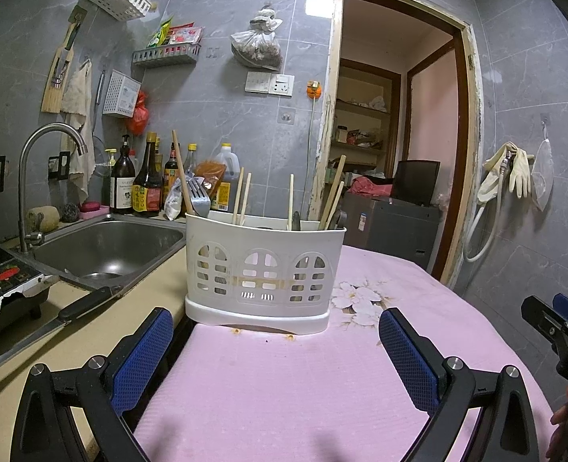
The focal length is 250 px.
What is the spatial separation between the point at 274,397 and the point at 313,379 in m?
0.046

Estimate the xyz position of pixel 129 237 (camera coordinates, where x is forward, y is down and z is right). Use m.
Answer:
(0.623, 0.015, -0.455)

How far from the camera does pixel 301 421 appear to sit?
15.4 centimetres

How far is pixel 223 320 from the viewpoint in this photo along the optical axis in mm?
269

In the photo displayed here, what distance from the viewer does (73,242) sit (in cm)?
46.0

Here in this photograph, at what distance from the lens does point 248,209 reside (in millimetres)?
889

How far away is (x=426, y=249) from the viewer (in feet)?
4.352

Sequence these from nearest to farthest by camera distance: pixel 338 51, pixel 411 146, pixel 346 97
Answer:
pixel 338 51 < pixel 411 146 < pixel 346 97

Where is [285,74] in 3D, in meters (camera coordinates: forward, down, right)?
(0.768, -0.574, 0.013)

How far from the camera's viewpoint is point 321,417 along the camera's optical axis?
0.160 meters

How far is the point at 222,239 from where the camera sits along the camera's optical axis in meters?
0.250

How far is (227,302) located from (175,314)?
7.1cm

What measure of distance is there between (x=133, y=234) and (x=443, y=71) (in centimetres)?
201.5

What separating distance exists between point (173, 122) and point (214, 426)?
37.66 inches

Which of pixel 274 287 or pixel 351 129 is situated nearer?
pixel 274 287

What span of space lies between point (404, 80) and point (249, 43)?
1.853m

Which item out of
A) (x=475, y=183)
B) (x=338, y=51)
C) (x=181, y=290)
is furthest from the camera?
(x=475, y=183)

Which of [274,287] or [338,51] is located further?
[338,51]

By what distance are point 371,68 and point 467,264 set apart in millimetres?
1900

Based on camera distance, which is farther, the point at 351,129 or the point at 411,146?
the point at 351,129

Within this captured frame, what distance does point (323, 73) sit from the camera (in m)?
0.773

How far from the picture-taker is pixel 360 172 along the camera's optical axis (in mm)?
2086

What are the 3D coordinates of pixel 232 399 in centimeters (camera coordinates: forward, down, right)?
(16.7, 14.1, -4.2)
